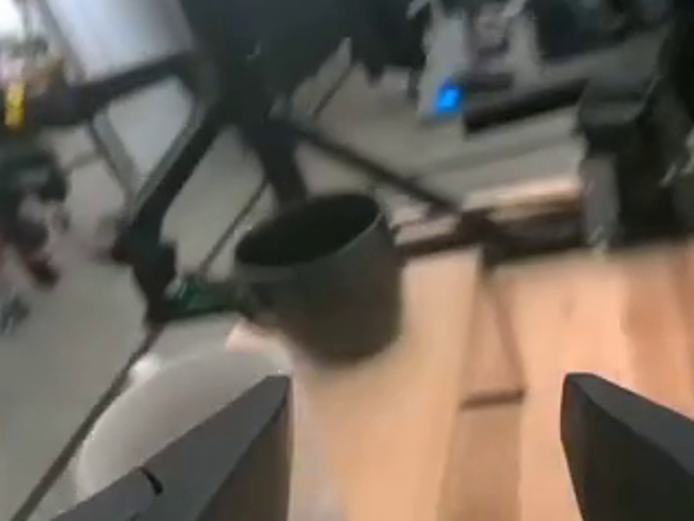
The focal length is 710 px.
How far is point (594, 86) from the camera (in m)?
0.700
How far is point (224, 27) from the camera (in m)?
0.709
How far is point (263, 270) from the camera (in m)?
0.476
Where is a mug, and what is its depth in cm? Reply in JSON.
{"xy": [325, 228], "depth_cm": 50.3}
